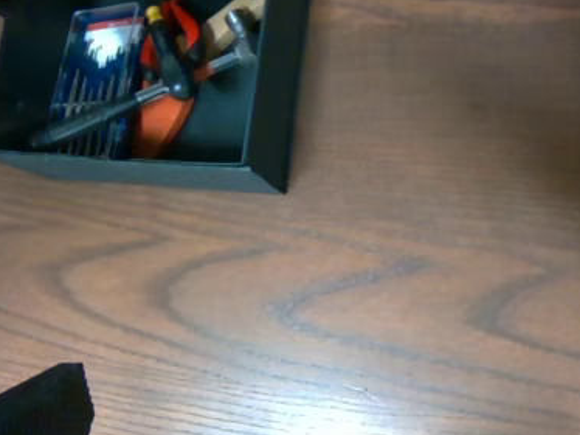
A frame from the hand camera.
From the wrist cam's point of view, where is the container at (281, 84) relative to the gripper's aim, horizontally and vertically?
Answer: Left: 3.3 centimetres, then up: 1.3 centimetres
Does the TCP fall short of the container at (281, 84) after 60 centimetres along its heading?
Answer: No
